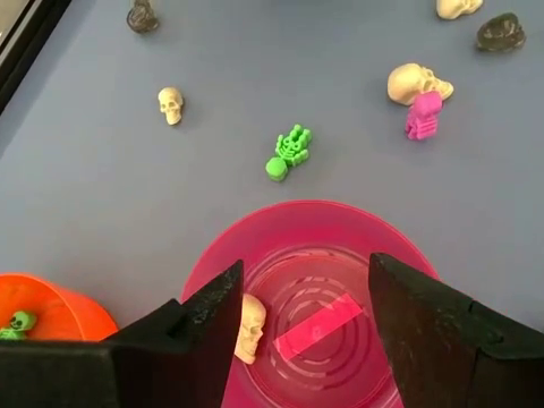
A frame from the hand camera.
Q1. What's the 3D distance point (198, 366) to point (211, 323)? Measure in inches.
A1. about 0.3 inches

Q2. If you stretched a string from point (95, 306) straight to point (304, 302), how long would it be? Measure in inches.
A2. about 4.9 inches

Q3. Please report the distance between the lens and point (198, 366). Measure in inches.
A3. about 2.5 inches

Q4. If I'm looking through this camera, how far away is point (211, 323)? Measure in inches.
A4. about 2.7 inches

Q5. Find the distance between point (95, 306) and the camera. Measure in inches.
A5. about 8.4 inches

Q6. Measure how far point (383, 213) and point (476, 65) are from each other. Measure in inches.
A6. about 4.0 inches

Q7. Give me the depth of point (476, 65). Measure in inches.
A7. about 8.3 inches

